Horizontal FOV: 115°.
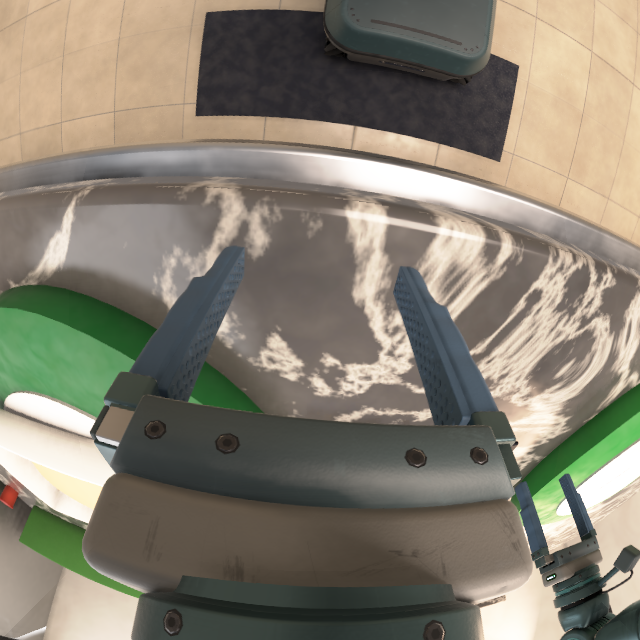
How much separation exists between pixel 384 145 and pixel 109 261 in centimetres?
98.2

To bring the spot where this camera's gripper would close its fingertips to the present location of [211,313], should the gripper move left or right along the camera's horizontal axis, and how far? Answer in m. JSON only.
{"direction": "left", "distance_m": 0.041}

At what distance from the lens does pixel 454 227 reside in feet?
0.74

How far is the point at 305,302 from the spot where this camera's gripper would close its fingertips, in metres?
0.10

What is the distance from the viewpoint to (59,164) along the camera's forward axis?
0.781ft

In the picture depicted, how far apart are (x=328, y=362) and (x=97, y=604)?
264.2cm

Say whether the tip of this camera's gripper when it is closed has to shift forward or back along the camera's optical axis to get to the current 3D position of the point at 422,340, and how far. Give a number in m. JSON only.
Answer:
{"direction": "back", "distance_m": 0.045}

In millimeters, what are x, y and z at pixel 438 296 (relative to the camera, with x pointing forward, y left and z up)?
(259, -101, 20)

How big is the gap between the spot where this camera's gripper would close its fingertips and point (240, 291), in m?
0.12

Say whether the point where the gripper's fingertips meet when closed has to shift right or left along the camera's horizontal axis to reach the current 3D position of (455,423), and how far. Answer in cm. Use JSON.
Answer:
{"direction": "right", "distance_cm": 3.9}

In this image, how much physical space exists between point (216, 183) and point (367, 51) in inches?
30.14

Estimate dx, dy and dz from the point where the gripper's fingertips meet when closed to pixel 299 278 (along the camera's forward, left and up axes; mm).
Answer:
(87, 17, 7)

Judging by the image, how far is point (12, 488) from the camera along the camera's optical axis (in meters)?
0.83

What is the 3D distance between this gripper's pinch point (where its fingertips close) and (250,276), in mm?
103

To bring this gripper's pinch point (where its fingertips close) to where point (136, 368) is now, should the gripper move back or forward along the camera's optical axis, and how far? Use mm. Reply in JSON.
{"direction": "back", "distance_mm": 86}

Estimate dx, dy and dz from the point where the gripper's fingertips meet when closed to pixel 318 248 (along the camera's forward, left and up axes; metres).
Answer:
(0.072, 0.002, 0.028)

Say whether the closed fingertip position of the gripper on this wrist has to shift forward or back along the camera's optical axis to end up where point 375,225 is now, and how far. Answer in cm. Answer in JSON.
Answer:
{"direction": "forward", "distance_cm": 6.0}

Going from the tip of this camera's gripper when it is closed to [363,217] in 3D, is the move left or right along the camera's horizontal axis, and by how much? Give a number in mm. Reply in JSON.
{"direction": "right", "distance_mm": 31}

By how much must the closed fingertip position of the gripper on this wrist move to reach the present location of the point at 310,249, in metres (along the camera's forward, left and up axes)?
(0.073, 0.008, 0.027)

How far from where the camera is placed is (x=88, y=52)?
26.89 inches
